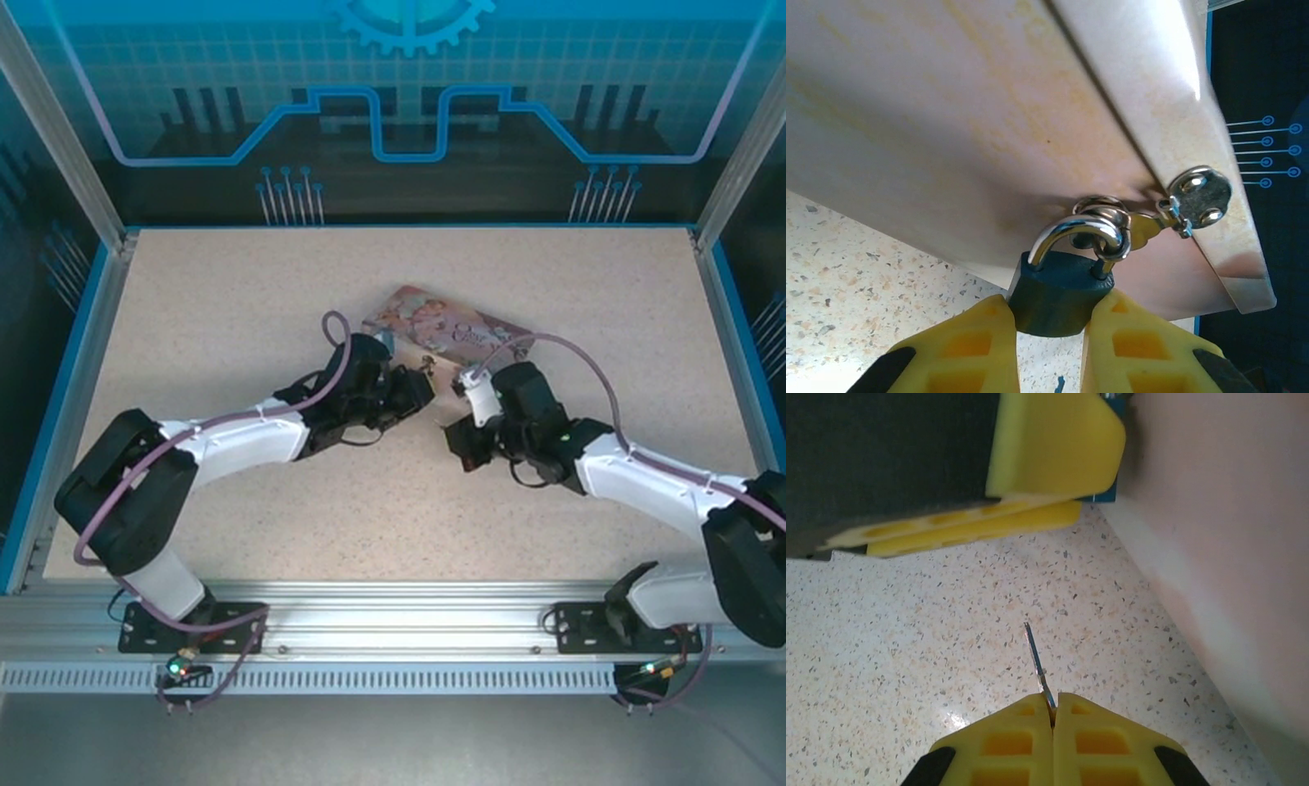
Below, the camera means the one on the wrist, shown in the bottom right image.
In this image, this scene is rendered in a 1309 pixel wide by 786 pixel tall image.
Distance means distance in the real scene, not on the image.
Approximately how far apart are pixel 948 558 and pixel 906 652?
0.075 meters

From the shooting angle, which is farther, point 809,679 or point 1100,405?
point 809,679

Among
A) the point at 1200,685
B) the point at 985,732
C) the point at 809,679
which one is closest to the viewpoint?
the point at 985,732

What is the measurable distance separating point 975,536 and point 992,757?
0.060 metres

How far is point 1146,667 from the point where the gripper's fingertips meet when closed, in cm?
9.3

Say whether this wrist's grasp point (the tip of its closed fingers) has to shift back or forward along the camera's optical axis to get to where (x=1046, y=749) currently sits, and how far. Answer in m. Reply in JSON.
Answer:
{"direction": "back", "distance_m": 0.030}

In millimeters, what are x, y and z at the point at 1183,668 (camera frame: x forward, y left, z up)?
(164, -69, -39)

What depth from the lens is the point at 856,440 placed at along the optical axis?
0.152 feet

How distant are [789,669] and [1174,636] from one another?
0.978ft

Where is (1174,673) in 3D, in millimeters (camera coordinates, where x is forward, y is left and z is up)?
(165, -65, -42)

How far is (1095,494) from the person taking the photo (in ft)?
0.250

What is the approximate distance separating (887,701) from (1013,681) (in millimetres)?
97

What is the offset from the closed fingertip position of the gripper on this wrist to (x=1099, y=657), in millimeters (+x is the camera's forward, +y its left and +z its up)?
(87, -27, -2)

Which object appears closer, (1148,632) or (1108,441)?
(1108,441)

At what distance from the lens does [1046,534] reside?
0.712 ft

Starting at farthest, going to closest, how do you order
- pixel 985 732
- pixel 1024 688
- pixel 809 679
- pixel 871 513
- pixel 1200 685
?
pixel 809 679, pixel 1024 688, pixel 1200 685, pixel 985 732, pixel 871 513

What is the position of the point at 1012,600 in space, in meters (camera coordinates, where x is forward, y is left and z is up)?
(0.210, 0.024, -0.005)

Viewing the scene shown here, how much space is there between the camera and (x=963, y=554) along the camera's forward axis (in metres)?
0.237

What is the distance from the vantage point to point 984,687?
19.8 centimetres

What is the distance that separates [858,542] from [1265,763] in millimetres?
178

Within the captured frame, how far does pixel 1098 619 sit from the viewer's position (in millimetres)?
187

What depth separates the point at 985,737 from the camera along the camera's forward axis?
6.9 centimetres

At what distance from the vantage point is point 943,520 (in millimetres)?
60

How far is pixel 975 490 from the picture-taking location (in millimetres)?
52

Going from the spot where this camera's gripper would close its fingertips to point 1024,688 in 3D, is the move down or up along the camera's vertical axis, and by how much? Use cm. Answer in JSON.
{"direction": "down", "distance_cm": 2.2}

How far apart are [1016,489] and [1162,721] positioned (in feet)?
0.485

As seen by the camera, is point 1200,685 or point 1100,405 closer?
point 1100,405
